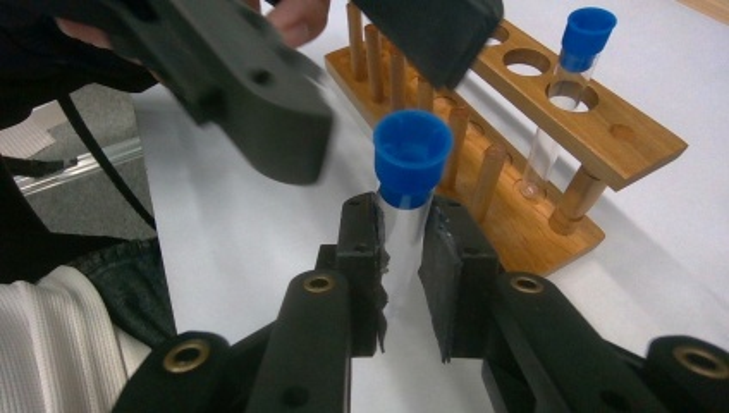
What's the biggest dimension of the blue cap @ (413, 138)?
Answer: I'd put the blue cap @ (413, 138) at 0.7 inches.
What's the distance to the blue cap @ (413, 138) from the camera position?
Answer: Its depth is about 2.7 inches.
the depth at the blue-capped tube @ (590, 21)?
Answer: I'd say 5.5 inches.
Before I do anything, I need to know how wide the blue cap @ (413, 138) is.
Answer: Around 0.5 inches across.
